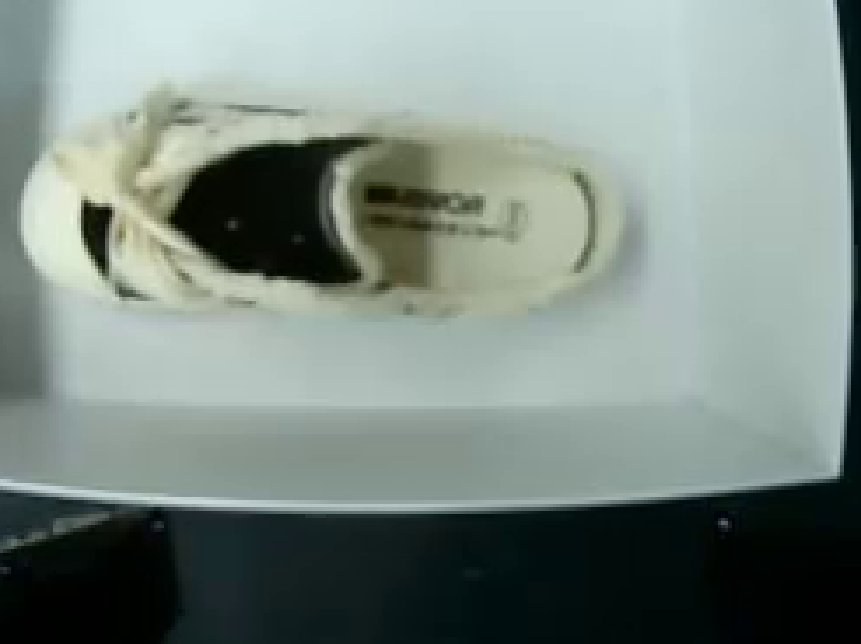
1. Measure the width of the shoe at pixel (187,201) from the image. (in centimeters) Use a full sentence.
The width of the shoe at pixel (187,201) is 7.3 centimeters.
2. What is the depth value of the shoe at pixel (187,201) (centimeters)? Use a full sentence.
The shoe at pixel (187,201) has a depth from the camera of 28.0 centimeters.
